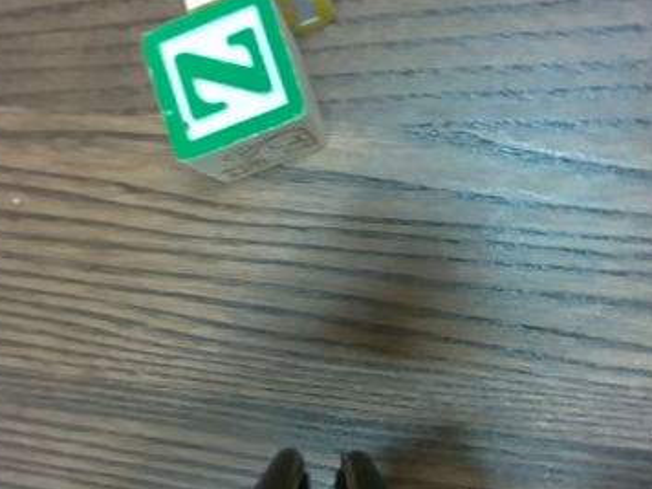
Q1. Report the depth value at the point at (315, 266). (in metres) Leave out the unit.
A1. 0.152

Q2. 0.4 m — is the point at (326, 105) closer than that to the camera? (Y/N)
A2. Y

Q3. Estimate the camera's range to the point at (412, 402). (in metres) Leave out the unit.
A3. 0.147

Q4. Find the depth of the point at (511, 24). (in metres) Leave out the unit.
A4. 0.148

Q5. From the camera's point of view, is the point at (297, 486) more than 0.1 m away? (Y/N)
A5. N

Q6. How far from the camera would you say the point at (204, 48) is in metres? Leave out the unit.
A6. 0.127

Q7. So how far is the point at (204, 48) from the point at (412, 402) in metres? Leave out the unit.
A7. 0.096

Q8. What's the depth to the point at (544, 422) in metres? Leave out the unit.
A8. 0.142

